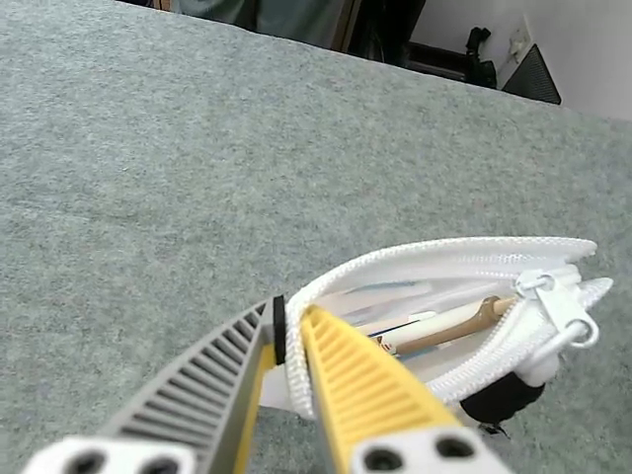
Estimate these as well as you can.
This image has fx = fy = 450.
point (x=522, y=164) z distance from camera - 487mm
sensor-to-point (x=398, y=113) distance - 494mm
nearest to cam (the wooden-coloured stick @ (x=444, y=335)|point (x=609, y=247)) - The wooden-coloured stick @ (x=444, y=335)
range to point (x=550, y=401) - 338mm
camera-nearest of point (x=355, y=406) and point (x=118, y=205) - Point (x=355, y=406)
